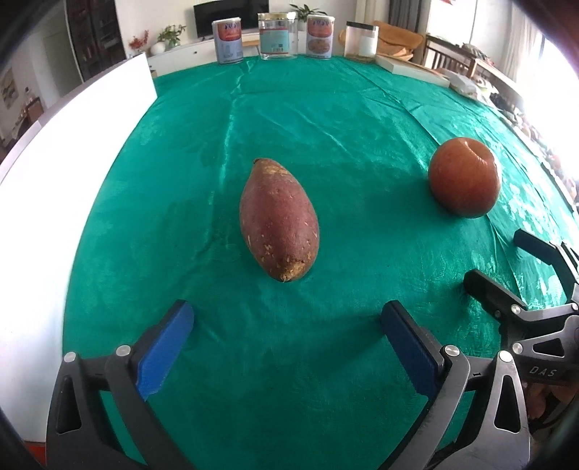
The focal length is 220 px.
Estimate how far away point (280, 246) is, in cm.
9.2
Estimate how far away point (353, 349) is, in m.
0.10
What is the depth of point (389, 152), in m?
0.19
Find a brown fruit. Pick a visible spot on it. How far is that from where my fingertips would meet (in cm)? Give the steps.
Where the fingertips would meet: at (286, 297), depth ≈ 13.1 cm
Brown fruit: at (278, 221), depth ≈ 9.6 cm
Ahead = object depth − fingertip depth = 9.6 − 13.1 = -3.5 cm
Right of the fingertips ≈ -0.3 cm
Down from the fingertips ≈ -4.3 cm
Total distance = √(ahead² + right² + down²) = √((-3.5)² + (-0.3)² + (-4.3)²) = 5.6 cm
